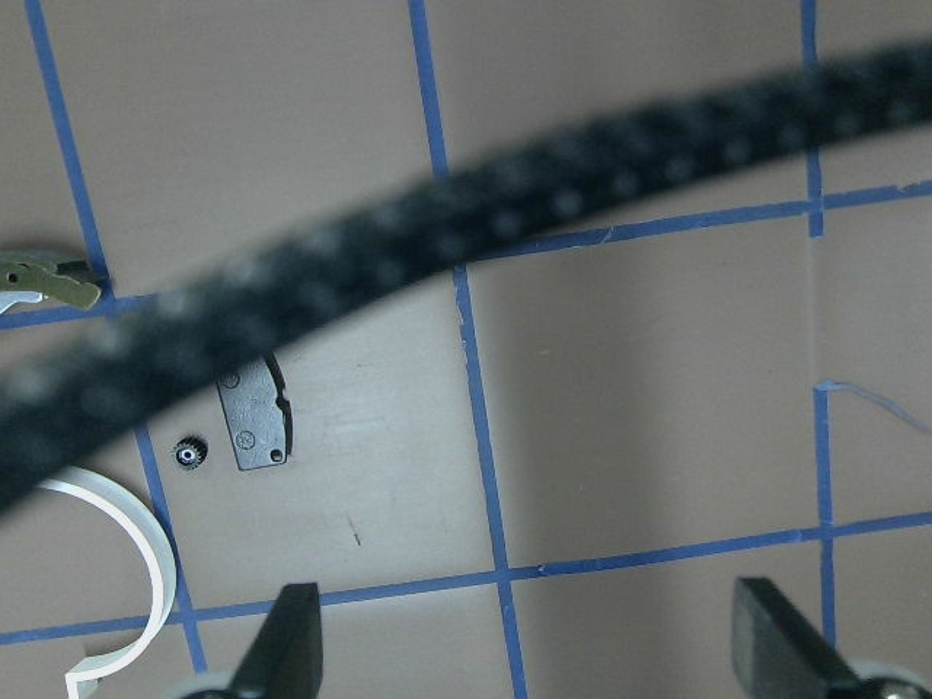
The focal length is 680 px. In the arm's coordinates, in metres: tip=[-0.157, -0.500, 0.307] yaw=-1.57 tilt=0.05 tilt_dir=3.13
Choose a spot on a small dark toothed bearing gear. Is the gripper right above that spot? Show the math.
Small dark toothed bearing gear: pixel (190, 452)
Going straight down, the gripper lands at: (491, 361)
Error right in the picture ≈ -0.215 m
Error up in the picture ≈ -0.060 m
Picture right, in the arm's axes = (cos(yaw), sin(yaw)) = (cos(-1.57), sin(-1.57)) = (0.001, -1.000)
Picture up, in the arm's axes = (-sin(yaw), cos(yaw)) = (1.000, 0.001)
Move = error right * picture right + error up * picture up = -0.215 * (0.001, -1.000) + (-0.060) * (1.000, 0.001) = (-0.060, 0.215) m
New position = tip + move = (-0.157, -0.500) + (-0.060, 0.215) = (-0.217, -0.285) m
Length of the move = sqrt((-0.060)^2 + 0.215^2) = 0.223 m
Lined up (within 0.02 m)? 0.223 >= 0.02, so no
